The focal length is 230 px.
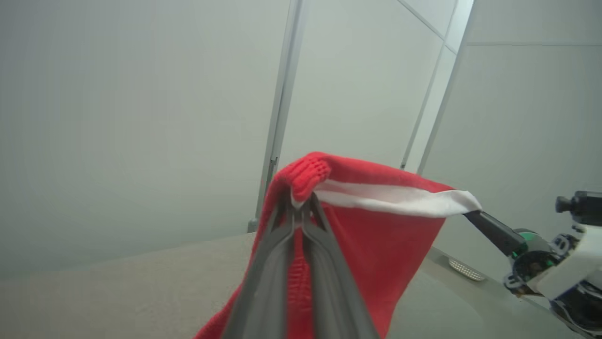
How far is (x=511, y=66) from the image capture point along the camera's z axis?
844 millimetres

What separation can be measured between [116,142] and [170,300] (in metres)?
0.443

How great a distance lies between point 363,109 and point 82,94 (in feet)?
3.174

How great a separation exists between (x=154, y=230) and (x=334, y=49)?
0.875m

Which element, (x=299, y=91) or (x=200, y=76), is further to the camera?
(x=299, y=91)

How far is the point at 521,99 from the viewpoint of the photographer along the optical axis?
83.2 centimetres

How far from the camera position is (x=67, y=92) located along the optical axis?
48.4cm

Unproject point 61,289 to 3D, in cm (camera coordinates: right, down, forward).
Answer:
(-37.6, 17.2, 34.1)

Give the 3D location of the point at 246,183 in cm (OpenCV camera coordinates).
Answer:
(-20.5, 1.2, 86.5)

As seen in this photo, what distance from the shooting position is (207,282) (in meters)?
0.424

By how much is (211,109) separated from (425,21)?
1064 millimetres

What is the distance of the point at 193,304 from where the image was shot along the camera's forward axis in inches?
14.58

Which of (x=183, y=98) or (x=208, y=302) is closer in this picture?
(x=208, y=302)

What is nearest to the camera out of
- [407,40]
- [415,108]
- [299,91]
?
[299,91]

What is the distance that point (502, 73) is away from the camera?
86.6cm

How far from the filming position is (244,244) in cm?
58.2

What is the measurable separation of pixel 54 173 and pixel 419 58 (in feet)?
4.839

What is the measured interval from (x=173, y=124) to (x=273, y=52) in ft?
1.291

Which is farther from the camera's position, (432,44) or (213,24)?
(432,44)

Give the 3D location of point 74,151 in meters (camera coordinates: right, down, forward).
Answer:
(-0.540, -0.069, 0.529)

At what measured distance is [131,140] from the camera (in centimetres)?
59.8

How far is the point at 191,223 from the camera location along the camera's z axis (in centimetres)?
78.4

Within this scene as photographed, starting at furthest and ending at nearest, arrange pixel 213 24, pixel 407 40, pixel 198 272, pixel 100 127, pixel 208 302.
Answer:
pixel 407 40
pixel 213 24
pixel 100 127
pixel 198 272
pixel 208 302
